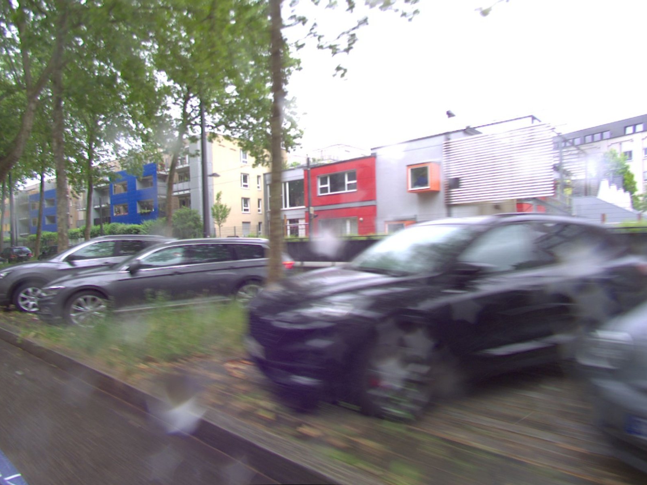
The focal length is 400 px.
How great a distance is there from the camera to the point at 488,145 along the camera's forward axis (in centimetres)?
2458

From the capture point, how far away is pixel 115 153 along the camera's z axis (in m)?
32.0

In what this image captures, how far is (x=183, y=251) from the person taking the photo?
23.3ft

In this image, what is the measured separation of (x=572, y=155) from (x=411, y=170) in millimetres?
19862

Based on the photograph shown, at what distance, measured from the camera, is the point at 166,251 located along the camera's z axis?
698 cm

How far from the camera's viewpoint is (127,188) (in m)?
49.1

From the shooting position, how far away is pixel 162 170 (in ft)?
153

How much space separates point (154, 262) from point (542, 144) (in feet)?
73.7

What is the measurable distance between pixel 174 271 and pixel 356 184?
80.5ft

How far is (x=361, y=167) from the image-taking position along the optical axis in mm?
30196

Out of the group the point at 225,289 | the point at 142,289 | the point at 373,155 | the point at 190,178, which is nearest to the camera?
the point at 142,289

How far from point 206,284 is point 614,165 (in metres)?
55.2

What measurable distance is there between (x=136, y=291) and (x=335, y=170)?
26235mm

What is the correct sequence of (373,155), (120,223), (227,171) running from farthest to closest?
1. (120,223)
2. (227,171)
3. (373,155)

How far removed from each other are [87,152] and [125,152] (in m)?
2.88

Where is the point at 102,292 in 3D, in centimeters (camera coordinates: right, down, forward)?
(-372, 83, 657)

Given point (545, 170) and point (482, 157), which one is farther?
point (482, 157)

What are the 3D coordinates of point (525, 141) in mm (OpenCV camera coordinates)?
(11238, -5486, 23299)

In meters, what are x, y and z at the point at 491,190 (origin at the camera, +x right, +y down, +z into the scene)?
(9.90, -3.02, 24.55)

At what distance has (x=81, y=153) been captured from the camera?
2892 centimetres

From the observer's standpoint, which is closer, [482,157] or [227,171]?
[482,157]

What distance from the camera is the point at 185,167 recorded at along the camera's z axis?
4296 cm
